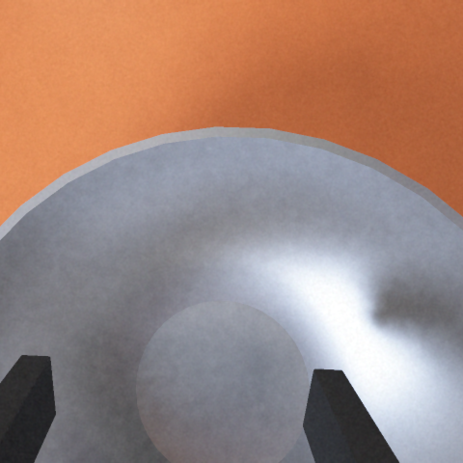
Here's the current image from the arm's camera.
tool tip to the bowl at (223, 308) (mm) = 49
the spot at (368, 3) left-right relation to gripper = right
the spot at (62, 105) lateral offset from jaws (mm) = 61 to the left
